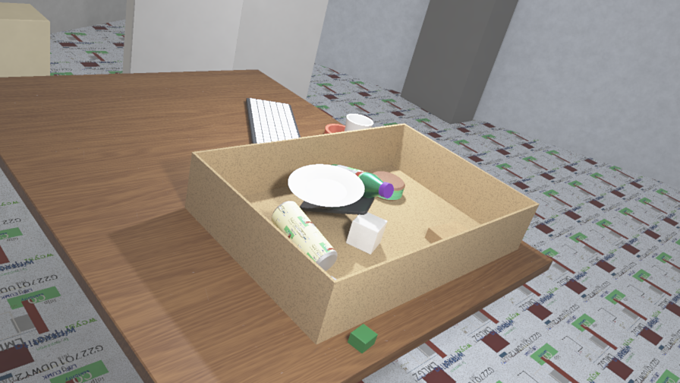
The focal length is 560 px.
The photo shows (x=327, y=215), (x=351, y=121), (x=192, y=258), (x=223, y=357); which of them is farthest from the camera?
(x=351, y=121)

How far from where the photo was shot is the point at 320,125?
1.584 meters

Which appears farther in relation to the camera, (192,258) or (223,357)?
(192,258)

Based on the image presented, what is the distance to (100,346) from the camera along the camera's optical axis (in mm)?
1727

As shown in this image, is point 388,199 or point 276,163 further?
point 388,199

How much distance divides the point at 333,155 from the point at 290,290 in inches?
19.09

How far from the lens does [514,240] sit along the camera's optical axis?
1194mm

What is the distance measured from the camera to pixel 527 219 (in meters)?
1.185

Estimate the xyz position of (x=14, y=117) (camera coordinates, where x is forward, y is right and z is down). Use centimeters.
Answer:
(120.3, -70.5, -16.0)

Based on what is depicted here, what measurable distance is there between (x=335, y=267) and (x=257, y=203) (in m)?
0.232

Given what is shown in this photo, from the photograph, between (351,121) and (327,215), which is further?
(351,121)

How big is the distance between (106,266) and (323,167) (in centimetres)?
45.3

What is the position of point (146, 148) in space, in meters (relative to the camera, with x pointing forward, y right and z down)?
(1.226, -0.427, -0.094)

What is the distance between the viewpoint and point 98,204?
1005mm

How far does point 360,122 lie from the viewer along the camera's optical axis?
145.0 cm

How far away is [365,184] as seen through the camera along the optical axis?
43.16 inches

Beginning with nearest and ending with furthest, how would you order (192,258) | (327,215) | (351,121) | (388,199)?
(192,258) → (327,215) → (388,199) → (351,121)

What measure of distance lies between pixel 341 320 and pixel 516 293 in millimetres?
1894

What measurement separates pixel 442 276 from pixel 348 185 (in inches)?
9.84

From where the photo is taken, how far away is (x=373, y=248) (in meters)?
1.075

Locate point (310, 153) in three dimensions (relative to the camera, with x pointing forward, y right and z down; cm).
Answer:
(122.1, -6.6, -8.2)

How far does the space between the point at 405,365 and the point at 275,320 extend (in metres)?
1.238

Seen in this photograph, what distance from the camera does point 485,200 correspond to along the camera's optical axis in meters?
1.273
